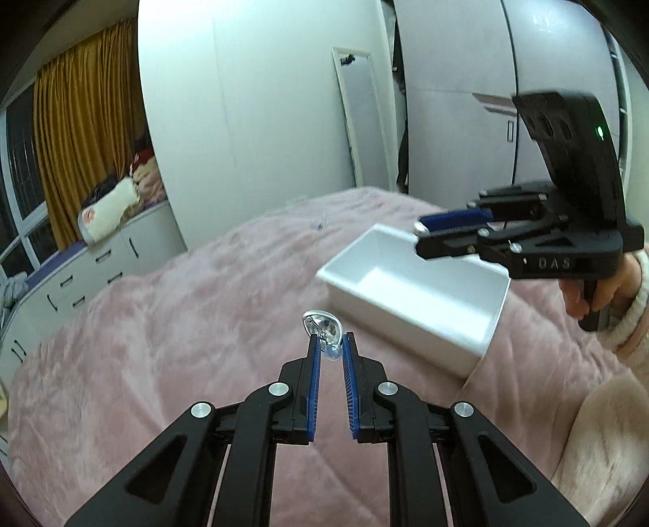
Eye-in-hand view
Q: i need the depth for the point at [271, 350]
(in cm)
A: Maybe 39.6 cm.
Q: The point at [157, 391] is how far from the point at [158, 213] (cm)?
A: Somewhere around 126.8 cm.
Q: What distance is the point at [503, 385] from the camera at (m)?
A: Its depth is about 0.285 m.
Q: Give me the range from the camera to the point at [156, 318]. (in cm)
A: Somewhere near 46.2 cm.
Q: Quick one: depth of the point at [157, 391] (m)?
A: About 0.317 m.
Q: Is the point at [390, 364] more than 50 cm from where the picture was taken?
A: No
